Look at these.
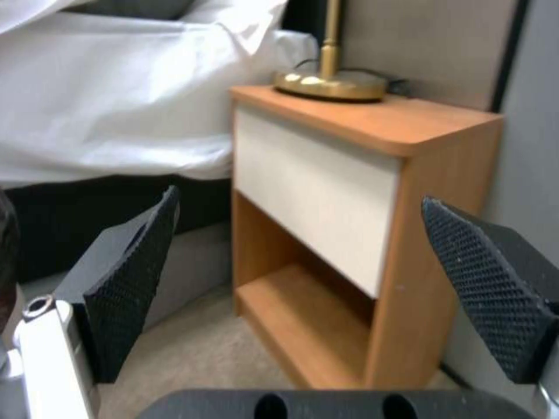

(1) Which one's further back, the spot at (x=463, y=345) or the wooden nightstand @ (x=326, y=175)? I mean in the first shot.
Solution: spot at (x=463, y=345)
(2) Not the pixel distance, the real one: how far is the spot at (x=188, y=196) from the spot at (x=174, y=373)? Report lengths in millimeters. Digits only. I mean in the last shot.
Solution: 284
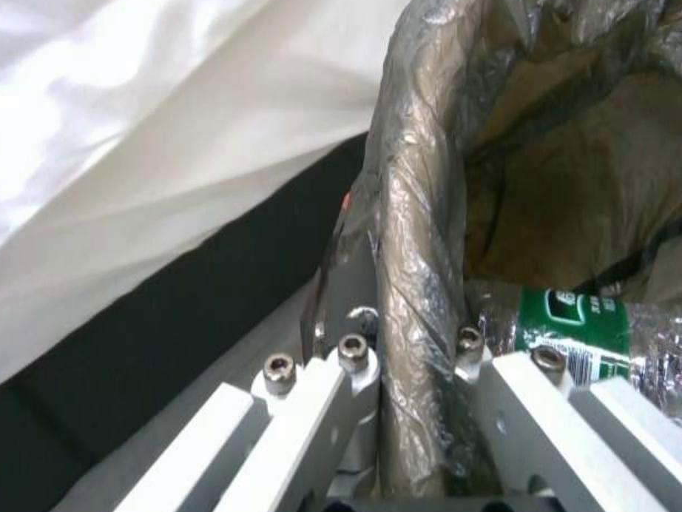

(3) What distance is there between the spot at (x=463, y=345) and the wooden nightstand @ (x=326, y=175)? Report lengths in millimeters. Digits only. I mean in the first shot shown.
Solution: 439
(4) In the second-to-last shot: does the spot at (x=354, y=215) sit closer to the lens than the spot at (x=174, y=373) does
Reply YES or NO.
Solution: YES
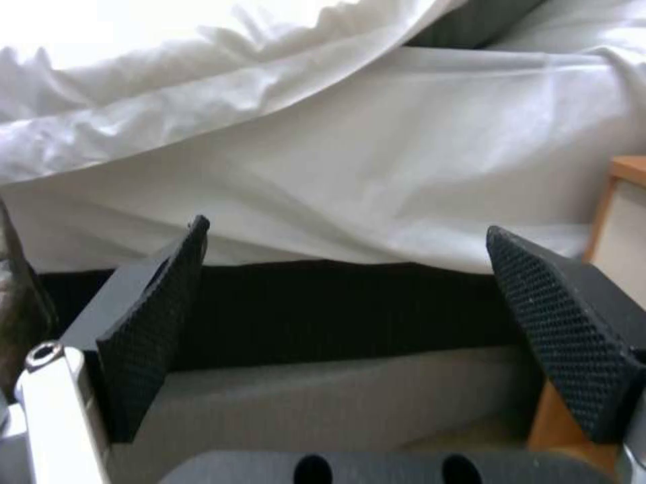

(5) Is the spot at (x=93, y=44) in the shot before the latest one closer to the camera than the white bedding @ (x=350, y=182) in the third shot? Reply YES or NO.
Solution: YES
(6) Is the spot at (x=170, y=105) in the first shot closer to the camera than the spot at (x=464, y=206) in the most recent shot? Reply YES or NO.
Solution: NO
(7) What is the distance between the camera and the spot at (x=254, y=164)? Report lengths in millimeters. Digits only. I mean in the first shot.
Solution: 546
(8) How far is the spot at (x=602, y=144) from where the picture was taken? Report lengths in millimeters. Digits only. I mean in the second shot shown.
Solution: 178
